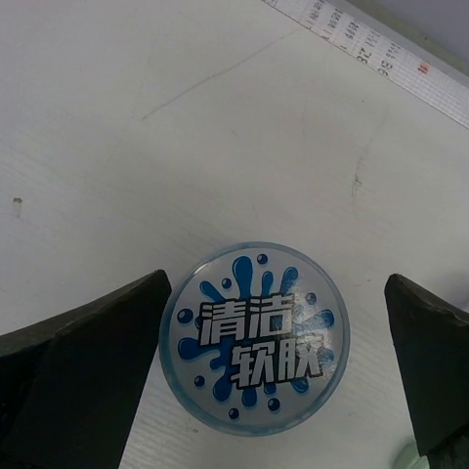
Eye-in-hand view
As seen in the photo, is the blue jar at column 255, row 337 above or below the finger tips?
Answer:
below
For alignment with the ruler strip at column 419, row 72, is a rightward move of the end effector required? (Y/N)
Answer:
Y
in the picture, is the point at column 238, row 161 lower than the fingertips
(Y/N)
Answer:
N
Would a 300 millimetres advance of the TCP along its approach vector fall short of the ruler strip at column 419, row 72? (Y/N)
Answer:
N
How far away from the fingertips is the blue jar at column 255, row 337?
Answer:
2.9 centimetres
